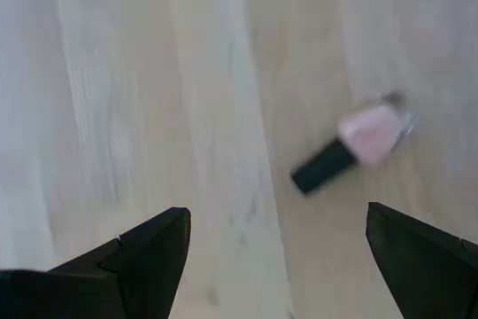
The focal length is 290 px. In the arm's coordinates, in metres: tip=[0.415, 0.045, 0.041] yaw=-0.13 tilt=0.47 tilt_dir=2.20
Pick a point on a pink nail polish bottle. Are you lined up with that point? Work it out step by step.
Pink nail polish bottle: at (354, 148)
Spot straight below the gripper: (300, 196)
Gap right in the image ~ 0.028 m
Gap up in the image ~ 0.026 m
Image right, in the arm's axes = (cos(yaw), sin(yaw)) = (cos(-0.13), sin(-0.13)) = (0.992, -0.130)
Image up, in the arm's axes = (-sin(yaw), cos(yaw)) = (0.130, 0.992)
Move = gap right * image right + gap up * image up = 0.028 * (0.992, -0.130) + 0.026 * (0.130, 0.992) = (0.031, 0.022) m
Target = tip + move = (0.415, 0.045) + (0.031, 0.022) = (0.446, 0.067) m
Distance to move = sqrt(0.031**2 + 0.022**2) = 0.038 m
Lined up (within 0.02 m)? 0.038 >= 0.02, so no
